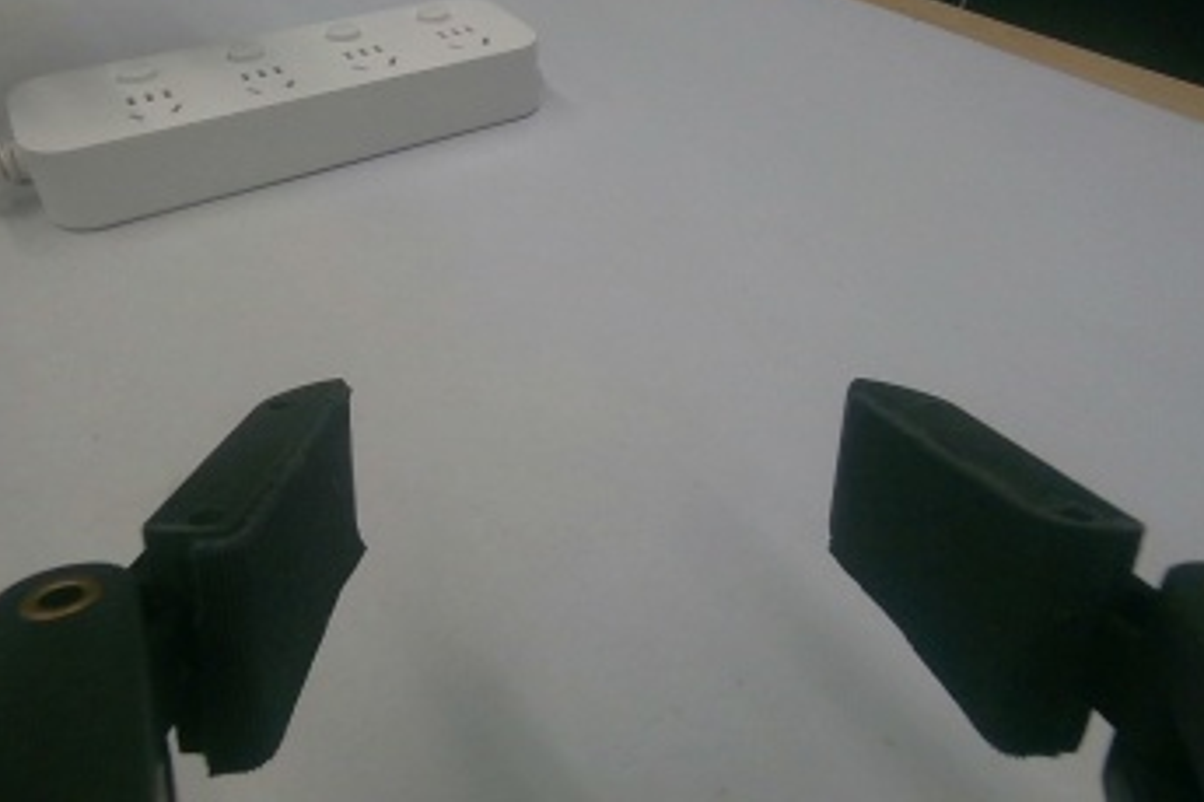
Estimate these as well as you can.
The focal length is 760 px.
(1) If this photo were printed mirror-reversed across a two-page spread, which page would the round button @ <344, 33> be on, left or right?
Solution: right
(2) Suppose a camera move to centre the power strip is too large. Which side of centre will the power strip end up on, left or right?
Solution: right
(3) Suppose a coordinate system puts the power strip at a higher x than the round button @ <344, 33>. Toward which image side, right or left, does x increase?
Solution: left
